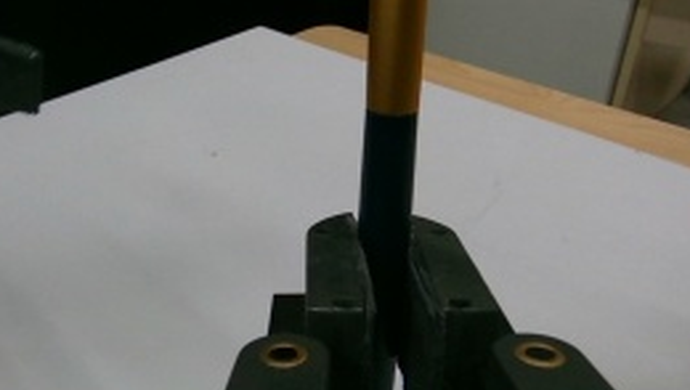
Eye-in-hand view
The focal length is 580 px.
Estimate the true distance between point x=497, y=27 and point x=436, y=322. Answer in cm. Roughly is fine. Around 160 centimetres
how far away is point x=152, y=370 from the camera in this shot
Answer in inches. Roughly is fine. Around 10 inches
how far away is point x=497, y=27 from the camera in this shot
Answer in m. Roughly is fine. Around 1.56 metres
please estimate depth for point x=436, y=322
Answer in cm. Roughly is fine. Around 8 centimetres
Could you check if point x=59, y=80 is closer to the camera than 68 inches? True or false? True
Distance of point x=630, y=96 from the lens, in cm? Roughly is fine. Around 147 centimetres
